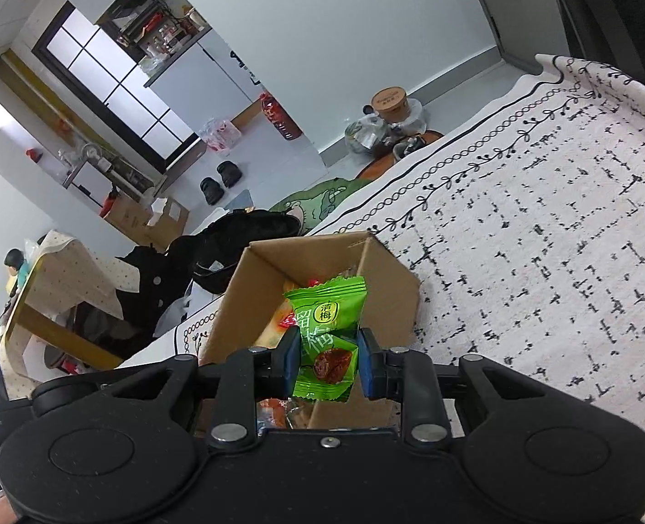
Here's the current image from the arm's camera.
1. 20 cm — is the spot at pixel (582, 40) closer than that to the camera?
No
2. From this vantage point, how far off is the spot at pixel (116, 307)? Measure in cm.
Around 114.4 cm
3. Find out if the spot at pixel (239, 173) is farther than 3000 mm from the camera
No
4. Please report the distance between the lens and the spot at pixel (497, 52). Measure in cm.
Around 108.2 cm
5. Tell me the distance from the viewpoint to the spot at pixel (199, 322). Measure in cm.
Around 48.6 cm
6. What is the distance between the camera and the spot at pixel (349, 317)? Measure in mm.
Around 137 mm
